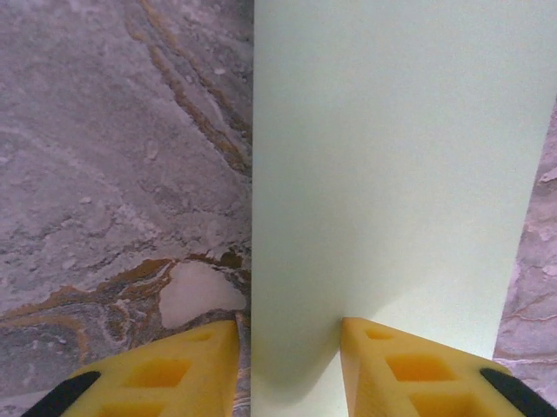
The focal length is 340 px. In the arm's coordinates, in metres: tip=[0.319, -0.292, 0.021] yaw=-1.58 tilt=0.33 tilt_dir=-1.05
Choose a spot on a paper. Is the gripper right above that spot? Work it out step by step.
Paper: at (403, 112)
Going straight down, the gripper lands at: (286, 334)
Error right in the image ≈ 0.030 m
Error up in the image ≈ 0.059 m
Image right, in the arm's axes = (cos(yaw), sin(yaw)) = (cos(-1.58), sin(-1.58)) = (-0.009, -1.000)
Image up, in the arm's axes = (-sin(yaw), cos(yaw)) = (1.000, -0.009)
Move = error right * image right + error up * image up = 0.030 * (-0.009, -1.000) + 0.059 * (1.000, -0.009) = (0.059, -0.031) m
Target = tip + move = (0.319, -0.292) + (0.059, -0.031) = (0.378, -0.323) m
Length of the move = sqrt(0.059^2 + (-0.031)^2) = 0.067 m
Lined up (within 0.02 m)? 0.067 >= 0.02, so no
